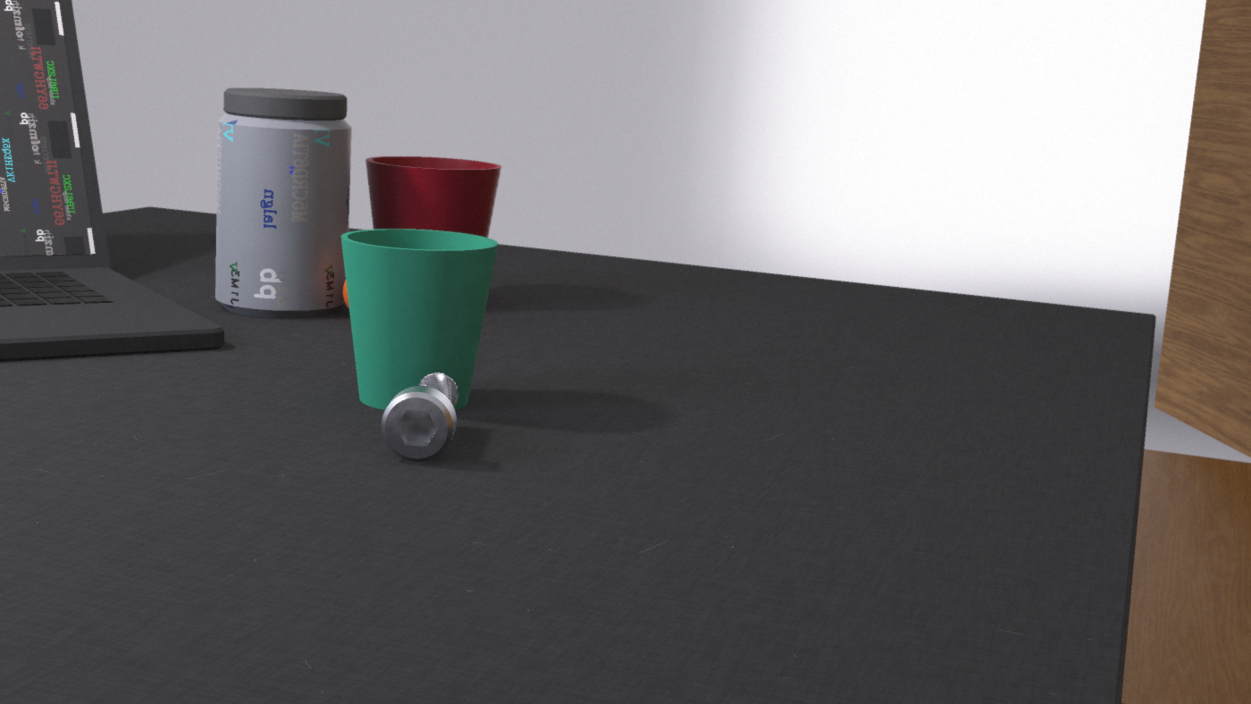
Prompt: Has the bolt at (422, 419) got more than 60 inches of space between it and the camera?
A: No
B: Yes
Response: A

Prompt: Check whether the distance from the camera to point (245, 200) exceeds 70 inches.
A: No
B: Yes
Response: A

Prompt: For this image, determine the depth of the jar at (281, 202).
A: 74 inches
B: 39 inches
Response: B

